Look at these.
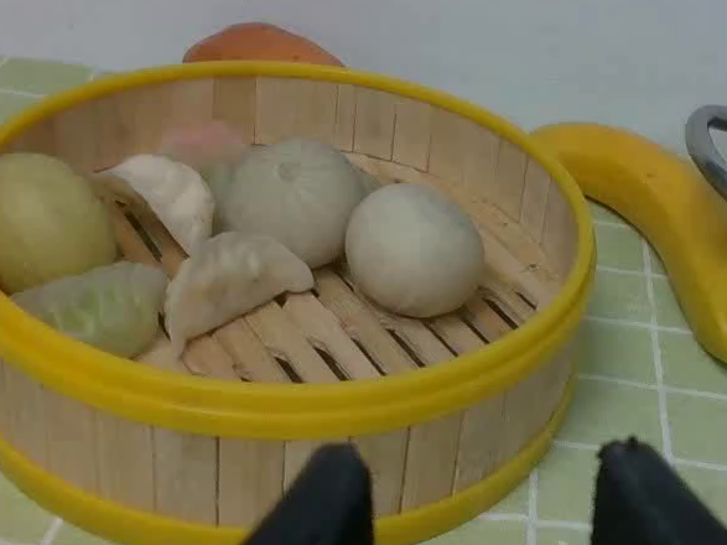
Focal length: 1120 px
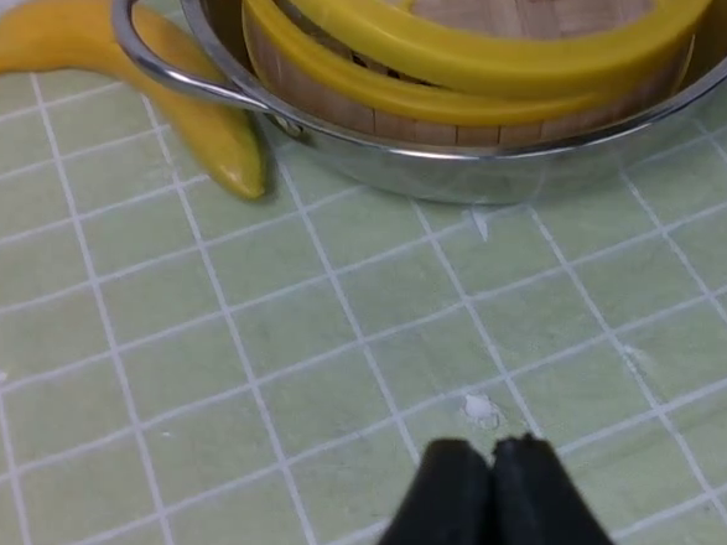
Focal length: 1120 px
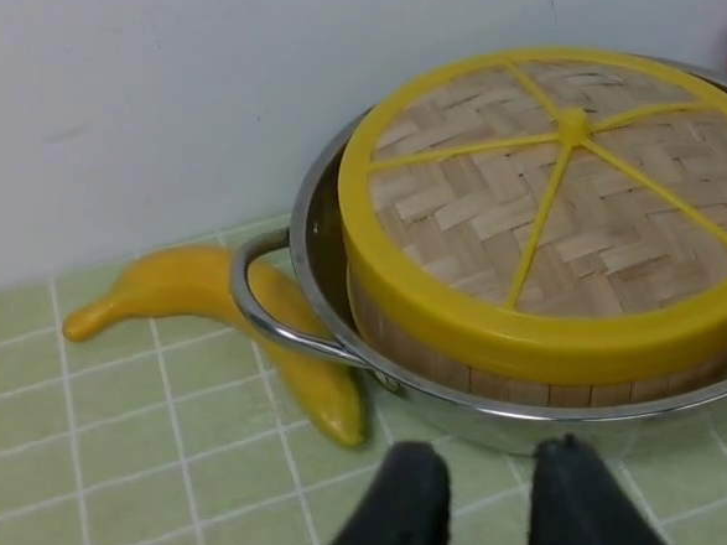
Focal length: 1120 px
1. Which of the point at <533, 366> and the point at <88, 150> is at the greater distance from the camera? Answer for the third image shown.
point at <88, 150>
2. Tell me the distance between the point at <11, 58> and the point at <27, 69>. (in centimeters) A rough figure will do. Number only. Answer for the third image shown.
1
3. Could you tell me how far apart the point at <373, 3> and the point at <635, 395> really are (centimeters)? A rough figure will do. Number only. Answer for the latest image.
27
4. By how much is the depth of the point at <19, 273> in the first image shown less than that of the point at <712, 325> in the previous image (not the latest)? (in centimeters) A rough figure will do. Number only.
9
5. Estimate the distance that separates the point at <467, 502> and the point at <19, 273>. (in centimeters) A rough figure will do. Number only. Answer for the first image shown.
16
